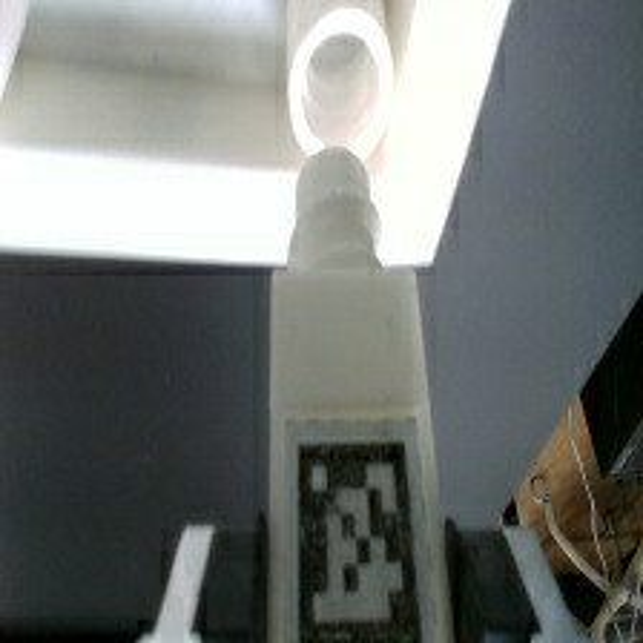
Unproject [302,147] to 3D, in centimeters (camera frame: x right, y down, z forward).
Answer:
(-0.8, -3.2, 15.4)

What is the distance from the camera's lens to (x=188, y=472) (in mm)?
306

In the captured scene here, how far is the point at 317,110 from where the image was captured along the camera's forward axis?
0.492 ft

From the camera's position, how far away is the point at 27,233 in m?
0.16

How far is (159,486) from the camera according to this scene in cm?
31.1

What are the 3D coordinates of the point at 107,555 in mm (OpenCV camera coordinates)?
(-170, 104, 354)

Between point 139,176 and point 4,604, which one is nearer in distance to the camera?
point 139,176

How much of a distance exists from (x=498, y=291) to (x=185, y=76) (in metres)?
0.17

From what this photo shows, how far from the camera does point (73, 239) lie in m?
0.16

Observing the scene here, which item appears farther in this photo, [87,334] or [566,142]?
[87,334]

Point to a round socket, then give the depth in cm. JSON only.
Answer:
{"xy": [340, 73], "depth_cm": 15.2}

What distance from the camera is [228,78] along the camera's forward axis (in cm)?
16.5

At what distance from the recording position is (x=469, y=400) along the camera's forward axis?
11.68 inches

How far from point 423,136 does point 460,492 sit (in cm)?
24.8

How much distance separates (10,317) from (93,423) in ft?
0.20

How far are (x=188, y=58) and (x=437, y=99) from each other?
0.285 feet

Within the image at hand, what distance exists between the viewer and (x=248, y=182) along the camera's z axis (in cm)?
15.5

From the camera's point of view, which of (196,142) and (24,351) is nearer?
(196,142)
